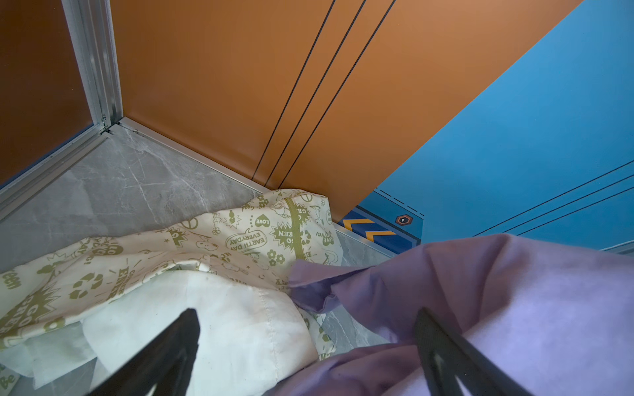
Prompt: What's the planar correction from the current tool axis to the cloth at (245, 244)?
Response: left: 11.9 cm, then down: 18.1 cm

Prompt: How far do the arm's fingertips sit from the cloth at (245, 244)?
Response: roughly 35.2 cm

